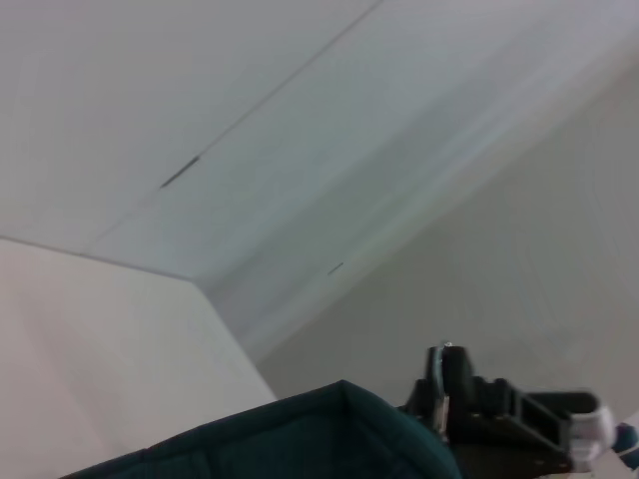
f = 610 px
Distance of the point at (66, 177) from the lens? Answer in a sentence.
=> It's roughly 17.8 inches from the lens.
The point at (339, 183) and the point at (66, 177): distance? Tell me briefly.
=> 16.5 inches or so.
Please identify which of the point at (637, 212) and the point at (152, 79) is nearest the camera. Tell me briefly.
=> Should be the point at (152, 79).
